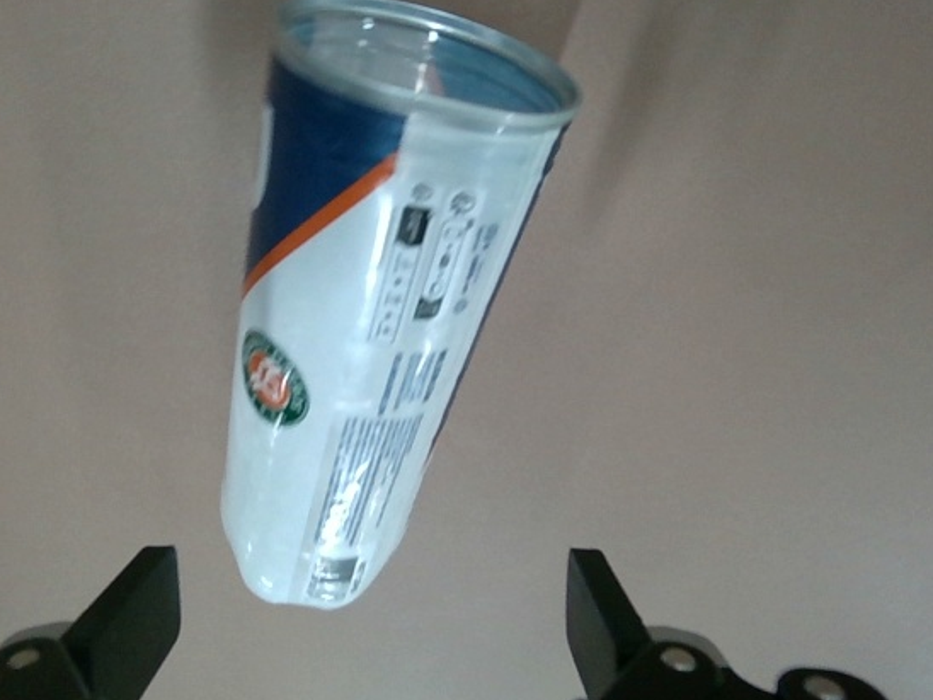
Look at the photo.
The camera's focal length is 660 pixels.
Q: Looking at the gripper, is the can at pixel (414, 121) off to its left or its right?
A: Right.
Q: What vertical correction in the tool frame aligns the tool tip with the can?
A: 10.7 centimetres up.
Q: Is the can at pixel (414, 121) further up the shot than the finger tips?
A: Yes.
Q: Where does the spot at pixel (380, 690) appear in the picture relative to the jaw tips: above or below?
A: Below.
